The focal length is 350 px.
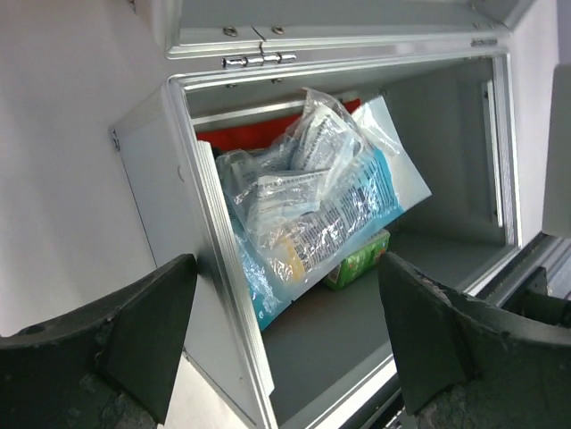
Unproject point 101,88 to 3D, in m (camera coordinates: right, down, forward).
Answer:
(-0.110, -0.072, 0.199)

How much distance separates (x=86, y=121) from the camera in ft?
0.644

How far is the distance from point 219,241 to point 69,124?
0.134 m

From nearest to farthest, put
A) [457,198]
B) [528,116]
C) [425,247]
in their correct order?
1. [457,198]
2. [425,247]
3. [528,116]

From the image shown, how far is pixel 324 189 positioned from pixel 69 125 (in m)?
0.152

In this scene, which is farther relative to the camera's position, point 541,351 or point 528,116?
point 528,116

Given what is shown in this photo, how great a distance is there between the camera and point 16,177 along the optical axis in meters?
0.180

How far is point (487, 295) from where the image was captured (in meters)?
0.535

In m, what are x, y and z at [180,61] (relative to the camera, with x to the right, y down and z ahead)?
(-0.036, -0.049, 0.112)

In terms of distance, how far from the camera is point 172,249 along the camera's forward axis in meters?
0.172

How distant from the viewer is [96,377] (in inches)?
2.81

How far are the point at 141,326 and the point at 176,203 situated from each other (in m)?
0.062

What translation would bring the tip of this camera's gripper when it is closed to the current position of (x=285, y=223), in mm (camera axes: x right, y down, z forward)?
(-1, -13, 73)

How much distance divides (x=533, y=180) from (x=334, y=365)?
565 mm

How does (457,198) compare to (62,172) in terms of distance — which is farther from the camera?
(457,198)

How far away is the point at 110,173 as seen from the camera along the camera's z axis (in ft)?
0.673

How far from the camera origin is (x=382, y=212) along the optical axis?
10.43 inches

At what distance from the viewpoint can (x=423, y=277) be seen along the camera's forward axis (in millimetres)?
110

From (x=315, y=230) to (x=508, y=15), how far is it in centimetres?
19.7

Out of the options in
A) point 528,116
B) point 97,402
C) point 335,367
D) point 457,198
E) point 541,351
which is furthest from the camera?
point 528,116

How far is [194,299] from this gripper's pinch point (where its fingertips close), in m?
0.049

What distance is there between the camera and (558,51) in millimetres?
603

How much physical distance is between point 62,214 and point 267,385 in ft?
0.481

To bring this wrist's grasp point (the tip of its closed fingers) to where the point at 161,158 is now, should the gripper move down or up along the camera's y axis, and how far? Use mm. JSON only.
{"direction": "up", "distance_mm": 41}

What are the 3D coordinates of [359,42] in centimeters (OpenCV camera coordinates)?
(3.1, -7.8, 15.7)

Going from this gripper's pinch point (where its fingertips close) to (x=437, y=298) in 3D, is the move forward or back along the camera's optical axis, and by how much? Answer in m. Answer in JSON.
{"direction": "back", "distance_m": 0.058}
